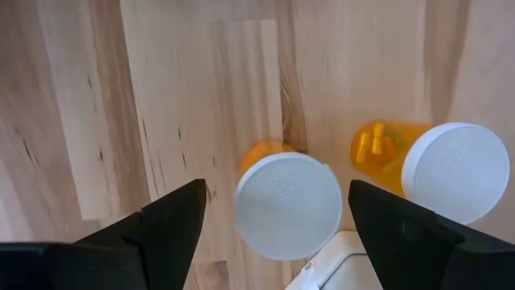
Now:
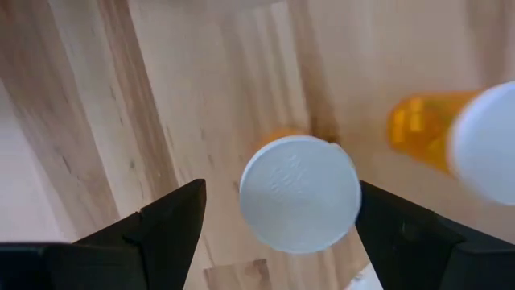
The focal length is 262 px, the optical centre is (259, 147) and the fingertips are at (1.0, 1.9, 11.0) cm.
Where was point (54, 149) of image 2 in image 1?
[14, 130]
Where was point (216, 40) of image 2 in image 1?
[204, 44]
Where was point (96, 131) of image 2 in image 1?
[66, 117]
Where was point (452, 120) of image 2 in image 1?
[407, 148]
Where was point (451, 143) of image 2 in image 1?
[405, 168]
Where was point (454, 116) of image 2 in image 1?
[409, 144]
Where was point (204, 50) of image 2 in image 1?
[191, 52]
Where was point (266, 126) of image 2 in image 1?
[243, 134]
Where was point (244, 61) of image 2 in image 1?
[229, 69]
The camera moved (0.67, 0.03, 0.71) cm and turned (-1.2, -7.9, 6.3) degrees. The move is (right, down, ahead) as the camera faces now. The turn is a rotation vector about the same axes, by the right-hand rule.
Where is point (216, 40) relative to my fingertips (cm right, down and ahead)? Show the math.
Same point in image 1: (204, 44)
Lens distortion: small
With the camera's turn undone = (204, 44) rotated by (1.2, 7.9, -6.3) degrees = (229, 45)
Disparity in x = 229 - 216 = 13 px
Pixels from centre = 229 - 259 = -30 px
Depth = (focal length · move right - pixels from centre · move ahead) / disparity = (262 · 0.67 - (-30) · 0.71) / 13 = (175.54 - (-21.3)) / 13 = 196.84 / 13 = 15.1 cm
Right of the camera = (x - centre x) · depth / focal length = (216 - 259) · 15.1 / 262 = -2.5 cm
Down from the camera = (y - centre y) · depth / focal length = (40 - 147) · 15.1 / 262 = -6.2 cm
Offset = (right, down, depth) - fingertips = (-2.5, -6.2, 15.1) - (1.0, 1.9, 11.0) = (-3.5, -8.1, 4.1) cm
Is that point where the fingertips would close? no
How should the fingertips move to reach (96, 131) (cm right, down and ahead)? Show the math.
Same point in image 1: (66, 117)
Lens distortion: small
With the camera's turn undone = (66, 117) rotated by (1.2, 7.9, -6.3) degrees = (114, 132)
Disparity in x = 114 - 96 = 18 px
Pixels from centre = 114 - 259 = -145 px
Depth = (focal length · move right - pixels from centre · move ahead) / disparity = (262 · 0.67 - (-145) · 0.71) / 18 = (175.54 - (-102.95)) / 18 = 278.49 / 18 = 15.5 cm
Right of the camera = (x - centre x) · depth / focal length = (96 - 259) · 15.5 / 262 = -9.6 cm
Down from the camera = (y - centre y) · depth / focal length = (131 - 147) · 15.5 / 262 = -0.9 cm
Offset = (right, down, depth) - fingertips = (-9.6, -0.9, 15.5) - (1.0, 1.9, 11.0) = (-10.6, -2.8, 4.5) cm
Is that point where the fingertips would close? no
